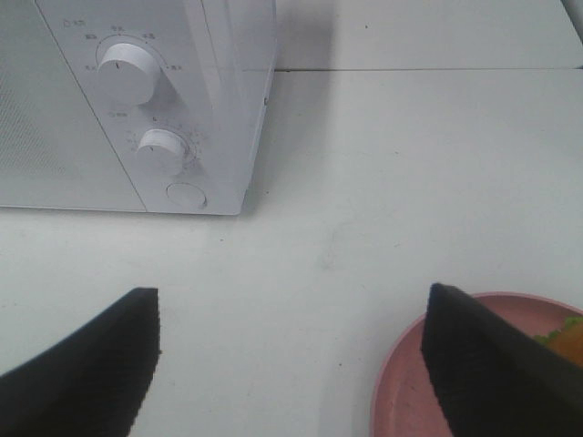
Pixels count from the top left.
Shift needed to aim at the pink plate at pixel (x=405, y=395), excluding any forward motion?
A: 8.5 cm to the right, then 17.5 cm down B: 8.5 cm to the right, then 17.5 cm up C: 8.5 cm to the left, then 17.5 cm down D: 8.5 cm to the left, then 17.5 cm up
A
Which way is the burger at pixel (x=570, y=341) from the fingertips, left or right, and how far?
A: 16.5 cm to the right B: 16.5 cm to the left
A
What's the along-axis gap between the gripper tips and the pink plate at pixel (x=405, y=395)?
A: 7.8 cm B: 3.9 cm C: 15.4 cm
C
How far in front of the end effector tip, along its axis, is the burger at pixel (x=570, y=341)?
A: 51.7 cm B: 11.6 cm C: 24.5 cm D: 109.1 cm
B
